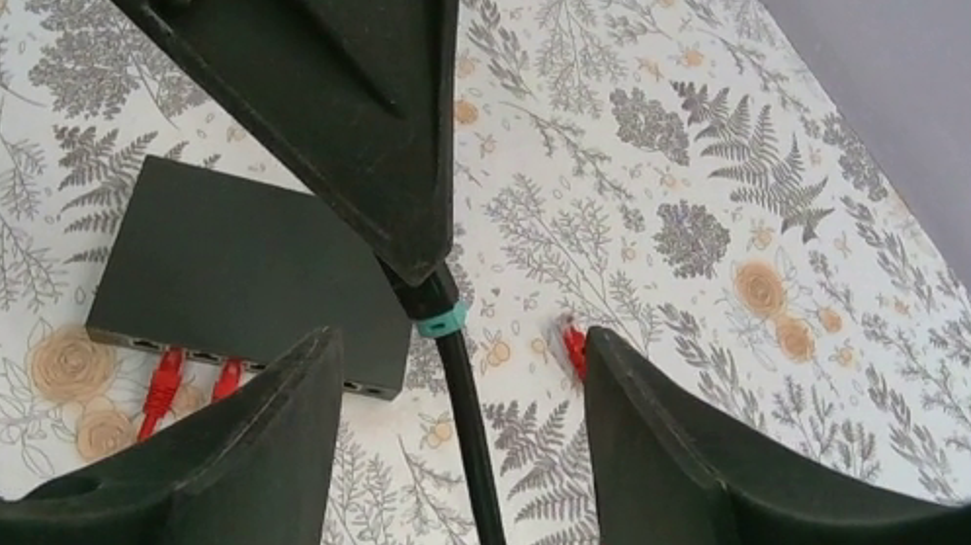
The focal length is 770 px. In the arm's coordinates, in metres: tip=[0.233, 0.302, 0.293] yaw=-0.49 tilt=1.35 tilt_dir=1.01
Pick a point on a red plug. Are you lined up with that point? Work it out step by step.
Red plug: at (167, 376)
Where the gripper would land if it went straight down: (306, 523)
Error right in the picture ≈ -0.077 m
Error up in the picture ≈ 0.063 m
Picture right, in the arm's axes = (cos(yaw), sin(yaw)) = (cos(-0.49), sin(-0.49)) = (0.882, -0.471)
Picture up, in the arm's axes = (-sin(yaw), cos(yaw)) = (0.471, 0.882)
Move = error right × picture right + error up × picture up = -0.077 × (0.882, -0.471) + 0.063 × (0.471, 0.882) = (-0.038, 0.092) m
Target = tip + move = (0.233, 0.302) + (-0.038, 0.092) = (0.195, 0.394) m
Length of the move = √((-0.038)² + 0.092²) = 0.100 m
Lined up (within 0.02 m)? 0.100 ≥ 0.02, so no
